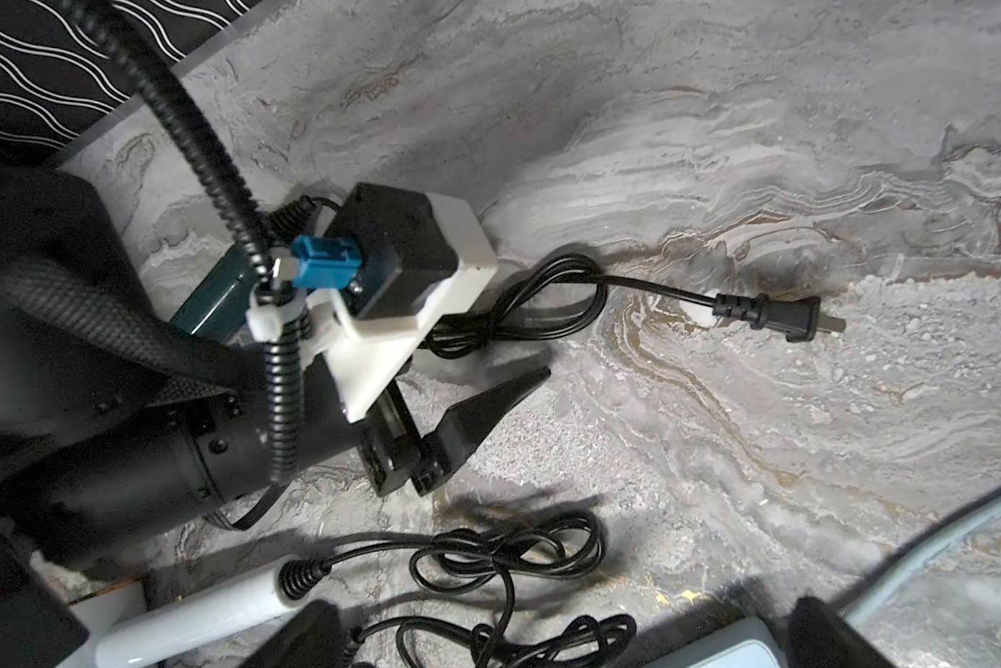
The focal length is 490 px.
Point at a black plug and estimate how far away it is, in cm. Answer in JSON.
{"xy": [790, 316], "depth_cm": 23.4}
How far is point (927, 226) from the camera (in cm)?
23.1
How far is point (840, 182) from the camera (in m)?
0.244
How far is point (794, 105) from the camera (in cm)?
25.3
